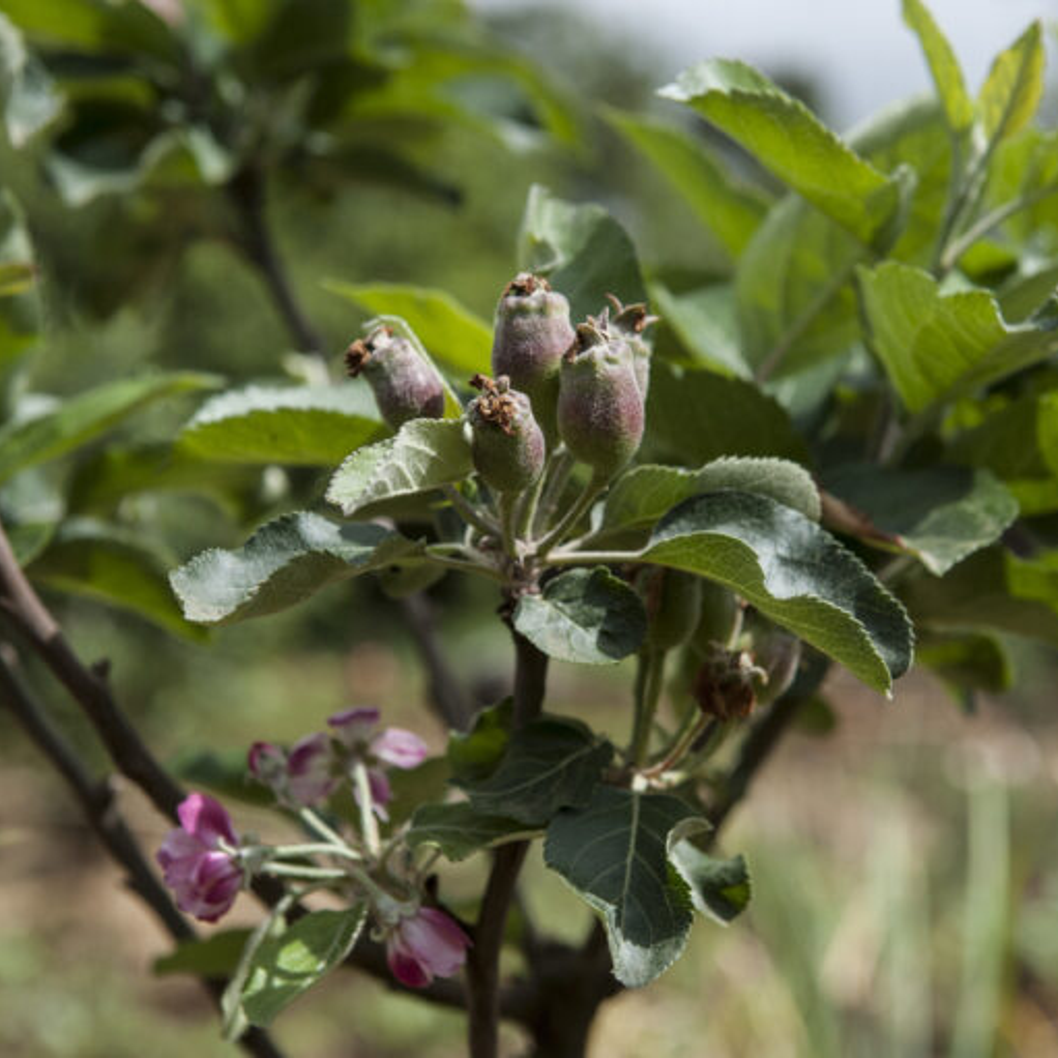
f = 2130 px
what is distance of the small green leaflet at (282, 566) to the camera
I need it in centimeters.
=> 30.6 centimeters
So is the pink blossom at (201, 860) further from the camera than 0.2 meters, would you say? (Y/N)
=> Y
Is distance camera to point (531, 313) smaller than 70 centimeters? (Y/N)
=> Y
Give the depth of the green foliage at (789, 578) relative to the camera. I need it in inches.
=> 12.6 inches
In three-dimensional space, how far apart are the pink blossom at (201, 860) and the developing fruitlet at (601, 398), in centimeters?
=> 10.6 centimeters
